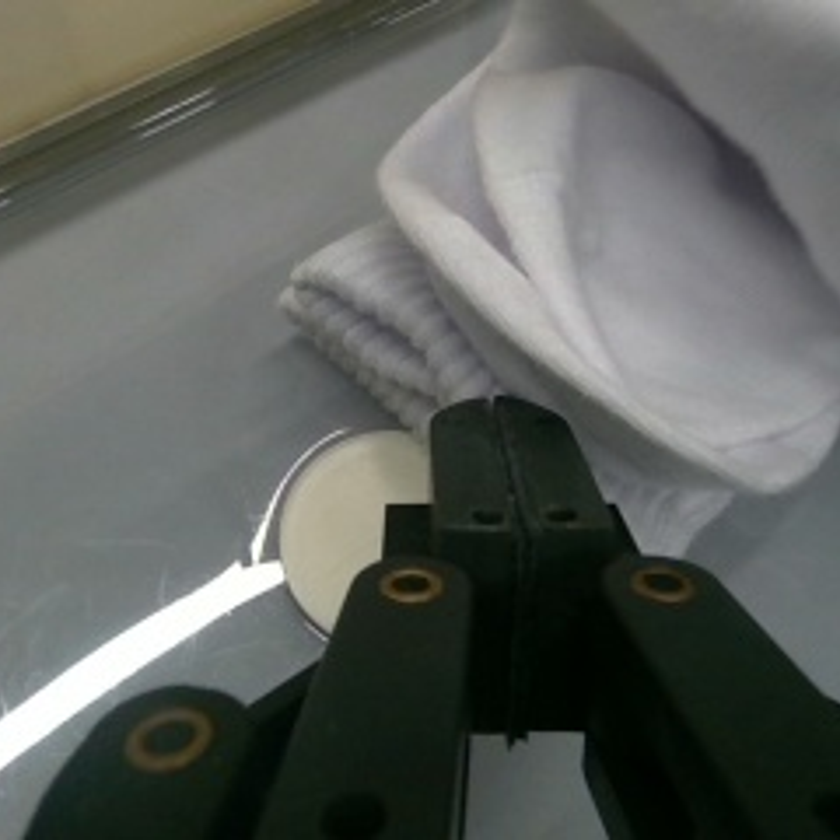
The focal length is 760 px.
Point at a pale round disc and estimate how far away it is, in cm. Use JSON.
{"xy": [365, 477], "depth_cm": 12.3}
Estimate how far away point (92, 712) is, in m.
0.110
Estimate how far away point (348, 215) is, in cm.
14.9
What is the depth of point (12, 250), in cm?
13.9
